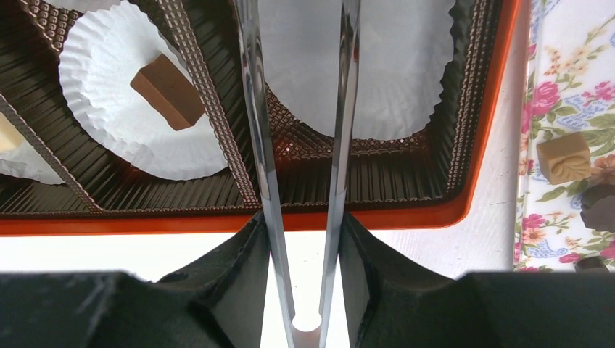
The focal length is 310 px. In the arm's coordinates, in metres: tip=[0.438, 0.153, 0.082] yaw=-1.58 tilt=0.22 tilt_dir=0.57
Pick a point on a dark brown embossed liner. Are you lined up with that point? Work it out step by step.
Dark brown embossed liner: pixel (376, 174)
Spot straight below the gripper: (316, 152)
Gap right in the picture ≈ 0.036 m
Gap up in the picture ≈ 0.000 m
Picture right, in the arm's axes = (cos(yaw), sin(yaw)) = (cos(-1.58), sin(-1.58)) = (-0.009, -1.000)
Picture up, in the arm's axes = (-sin(yaw), cos(yaw)) = (1.000, -0.009)
Move = gap right × picture right + gap up × picture up = 0.036 × (-0.009, -1.000) + 0.000 × (1.000, -0.009) = (0.000, -0.036) m
Goal = tip + move = (0.438, 0.153) + (0.000, -0.036) = (0.438, 0.117) m
Length of the move = √(0.000² + (-0.036)²) = 0.036 m
Lined up (within 0.02 m)? 0.036 ≥ 0.02, so no
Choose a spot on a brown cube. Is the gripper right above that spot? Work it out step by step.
Brown cube: pixel (167, 90)
Spot straight below the gripper: (316, 152)
Gap right in the picture ≈ -0.075 m
Gap up in the picture ≈ 0.042 m
Picture right, in the arm's axes = (cos(yaw), sin(yaw)) = (cos(-1.58), sin(-1.58)) = (-0.009, -1.000)
Picture up, in the arm's axes = (-sin(yaw), cos(yaw)) = (1.000, -0.009)
Move = gap right × picture right + gap up × picture up = -0.075 × (-0.009, -1.000) + 0.042 × (1.000, -0.009) = (0.043, 0.075) m
Goal = tip + move = (0.438, 0.153) + (0.043, 0.075) = (0.481, 0.228) m
Length of the move = √(0.043² + 0.075²) = 0.086 m
Lined up (within 0.02 m)? 0.086 ≥ 0.02, so no
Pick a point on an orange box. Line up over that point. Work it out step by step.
Orange box: pixel (406, 217)
Spot straight below the gripper: (316, 152)
Gap right in the picture ≈ 0.049 m
Gap up in the picture ≈ -0.003 m
Picture right, in the arm's axes = (cos(yaw), sin(yaw)) = (cos(-1.58), sin(-1.58)) = (-0.009, -1.000)
Picture up, in the arm's axes = (-sin(yaw), cos(yaw)) = (1.000, -0.009)
Move = gap right × picture right + gap up × picture up = 0.049 × (-0.009, -1.000) + (-0.003) × (1.000, -0.009) = (-0.003, -0.049) m
Goal = tip + move = (0.438, 0.153) + (-0.003, -0.049) = (0.435, 0.104) m
Length of the move = √((-0.003)² + (-0.049)²) = 0.049 m
Already lined up (within 0.02 m)? 0.049 ≥ 0.02, so no
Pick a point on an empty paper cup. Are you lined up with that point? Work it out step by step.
Empty paper cup: pixel (406, 66)
Spot straight below the gripper: (316, 152)
Gap right in the picture ≈ 0.044 m
Gap up in the picture ≈ 0.054 m
Picture right, in the arm's axes = (cos(yaw), sin(yaw)) = (cos(-1.58), sin(-1.58)) = (-0.009, -1.000)
Picture up, in the arm's axes = (-sin(yaw), cos(yaw)) = (1.000, -0.009)
Move = gap right × picture right + gap up × picture up = 0.044 × (-0.009, -1.000) + 0.054 × (1.000, -0.009) = (0.054, -0.044) m
Goal = tip + move = (0.438, 0.153) + (0.054, -0.044) = (0.492, 0.109) m
Length of the move = √(0.054² + (-0.044)²) = 0.070 m
Lined up (within 0.02 m)? 0.070 ≥ 0.02, so no
